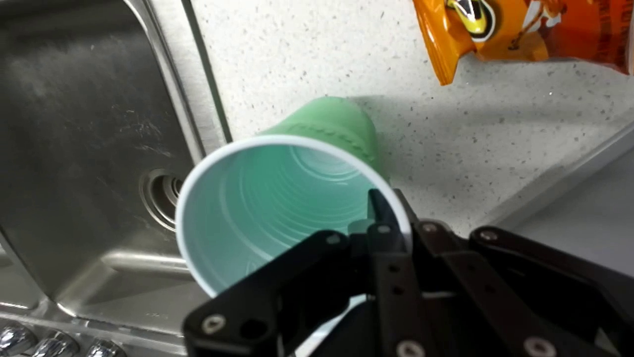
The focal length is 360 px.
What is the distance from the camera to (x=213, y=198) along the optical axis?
16.1 cm

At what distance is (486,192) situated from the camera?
252 mm

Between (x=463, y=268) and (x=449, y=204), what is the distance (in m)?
0.175

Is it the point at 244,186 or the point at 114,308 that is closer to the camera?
the point at 244,186

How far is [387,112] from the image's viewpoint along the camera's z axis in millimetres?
248

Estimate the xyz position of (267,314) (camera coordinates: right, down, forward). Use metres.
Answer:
(-0.013, 0.034, 0.090)

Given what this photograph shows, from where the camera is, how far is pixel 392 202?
5.07 inches

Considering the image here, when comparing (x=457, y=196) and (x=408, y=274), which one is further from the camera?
(x=457, y=196)

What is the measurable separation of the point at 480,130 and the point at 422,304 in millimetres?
179

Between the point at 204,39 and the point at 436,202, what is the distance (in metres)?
0.208

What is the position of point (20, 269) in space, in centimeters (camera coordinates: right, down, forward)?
(-44.8, 13.5, 54.6)

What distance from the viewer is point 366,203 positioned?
0.215 metres

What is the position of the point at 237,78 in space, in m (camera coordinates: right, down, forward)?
(-0.061, -0.075, 0.271)

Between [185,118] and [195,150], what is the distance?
30 mm

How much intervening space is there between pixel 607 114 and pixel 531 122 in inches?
1.49

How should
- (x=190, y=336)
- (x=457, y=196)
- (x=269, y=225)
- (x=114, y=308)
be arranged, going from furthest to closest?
(x=114, y=308), (x=457, y=196), (x=269, y=225), (x=190, y=336)

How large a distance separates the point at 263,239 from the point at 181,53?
0.562ft

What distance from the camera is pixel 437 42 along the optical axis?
19.1cm

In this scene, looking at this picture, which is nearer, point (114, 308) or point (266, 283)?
point (266, 283)

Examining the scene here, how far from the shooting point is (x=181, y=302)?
53.8 cm

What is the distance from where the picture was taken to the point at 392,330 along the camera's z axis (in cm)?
7.5

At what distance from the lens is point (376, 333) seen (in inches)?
3.06

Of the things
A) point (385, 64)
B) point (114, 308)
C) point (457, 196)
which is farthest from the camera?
point (114, 308)
